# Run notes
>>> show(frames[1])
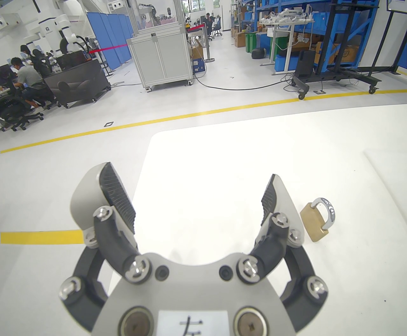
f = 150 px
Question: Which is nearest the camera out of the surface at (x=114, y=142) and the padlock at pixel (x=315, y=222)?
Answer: padlock at pixel (x=315, y=222)

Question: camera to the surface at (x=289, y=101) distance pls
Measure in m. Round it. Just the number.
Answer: 1.9

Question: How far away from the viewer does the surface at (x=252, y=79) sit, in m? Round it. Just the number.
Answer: 2.7

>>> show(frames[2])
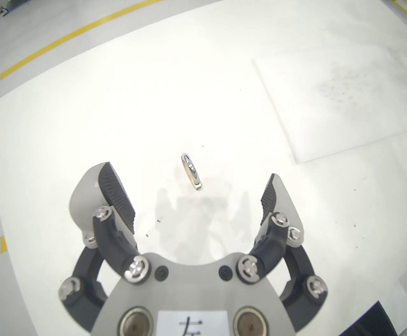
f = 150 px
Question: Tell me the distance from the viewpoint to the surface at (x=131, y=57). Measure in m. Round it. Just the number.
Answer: 0.3

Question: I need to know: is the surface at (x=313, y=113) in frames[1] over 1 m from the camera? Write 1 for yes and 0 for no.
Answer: 0

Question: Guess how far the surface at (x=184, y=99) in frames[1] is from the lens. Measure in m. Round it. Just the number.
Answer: 2.4

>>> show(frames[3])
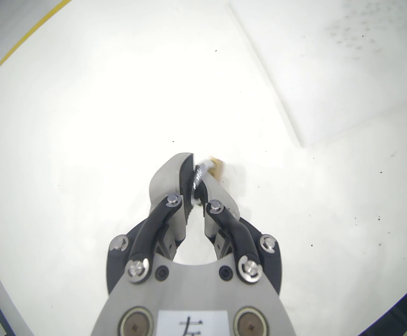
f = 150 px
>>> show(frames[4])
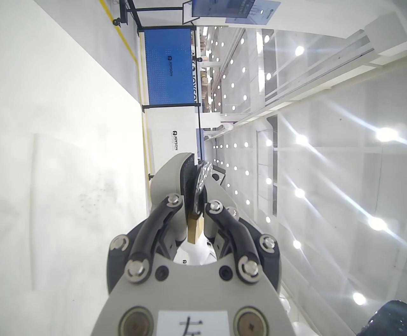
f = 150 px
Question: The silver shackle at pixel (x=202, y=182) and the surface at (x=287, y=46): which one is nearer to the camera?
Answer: silver shackle at pixel (x=202, y=182)

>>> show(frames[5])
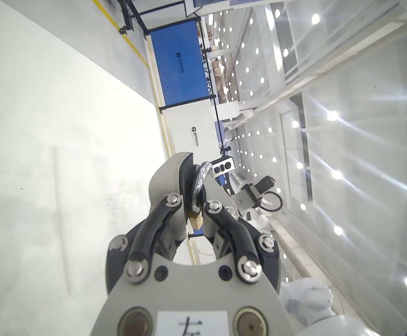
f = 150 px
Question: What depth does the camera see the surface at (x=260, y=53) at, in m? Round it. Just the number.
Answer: 6.3

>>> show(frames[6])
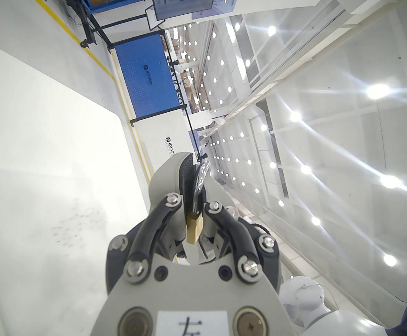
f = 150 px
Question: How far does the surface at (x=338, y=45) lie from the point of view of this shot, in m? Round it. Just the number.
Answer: 3.1

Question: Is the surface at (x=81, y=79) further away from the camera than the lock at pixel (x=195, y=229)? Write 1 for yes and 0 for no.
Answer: 1

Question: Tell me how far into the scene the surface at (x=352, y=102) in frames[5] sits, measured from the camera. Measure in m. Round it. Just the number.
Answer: 4.3

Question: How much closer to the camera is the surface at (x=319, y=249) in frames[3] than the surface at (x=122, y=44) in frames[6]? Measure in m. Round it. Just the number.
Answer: 2.5

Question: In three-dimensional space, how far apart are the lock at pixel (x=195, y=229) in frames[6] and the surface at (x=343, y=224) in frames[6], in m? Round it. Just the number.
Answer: 6.3

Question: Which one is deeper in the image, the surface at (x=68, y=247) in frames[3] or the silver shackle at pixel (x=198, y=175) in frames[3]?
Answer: surface at (x=68, y=247) in frames[3]

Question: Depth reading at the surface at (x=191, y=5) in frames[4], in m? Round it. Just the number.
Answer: 1.9

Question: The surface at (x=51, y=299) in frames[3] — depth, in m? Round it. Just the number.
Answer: 0.2

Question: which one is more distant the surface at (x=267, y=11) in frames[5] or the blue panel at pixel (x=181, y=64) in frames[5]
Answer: surface at (x=267, y=11) in frames[5]

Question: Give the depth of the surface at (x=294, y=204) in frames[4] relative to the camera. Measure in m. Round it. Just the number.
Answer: 6.1

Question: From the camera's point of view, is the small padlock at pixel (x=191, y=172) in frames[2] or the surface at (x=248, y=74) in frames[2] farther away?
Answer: surface at (x=248, y=74) in frames[2]

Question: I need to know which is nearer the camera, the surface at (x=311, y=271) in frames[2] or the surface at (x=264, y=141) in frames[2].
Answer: surface at (x=311, y=271) in frames[2]

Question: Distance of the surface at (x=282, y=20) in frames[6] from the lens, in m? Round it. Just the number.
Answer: 4.1

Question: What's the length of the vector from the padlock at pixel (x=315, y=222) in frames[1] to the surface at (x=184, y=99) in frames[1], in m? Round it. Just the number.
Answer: 2.6

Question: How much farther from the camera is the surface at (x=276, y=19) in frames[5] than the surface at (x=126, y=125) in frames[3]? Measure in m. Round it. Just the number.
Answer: 5.2

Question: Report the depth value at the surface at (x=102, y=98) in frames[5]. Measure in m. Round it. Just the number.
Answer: 0.3

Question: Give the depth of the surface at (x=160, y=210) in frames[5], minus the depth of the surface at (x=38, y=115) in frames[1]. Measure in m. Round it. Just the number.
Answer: -2.9

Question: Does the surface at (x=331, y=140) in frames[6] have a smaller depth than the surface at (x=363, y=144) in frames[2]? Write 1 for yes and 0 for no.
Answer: 0

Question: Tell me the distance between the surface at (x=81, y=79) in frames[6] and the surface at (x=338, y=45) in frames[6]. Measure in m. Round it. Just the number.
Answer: 5.1

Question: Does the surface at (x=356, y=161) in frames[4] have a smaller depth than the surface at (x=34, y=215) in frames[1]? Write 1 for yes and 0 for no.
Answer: 0

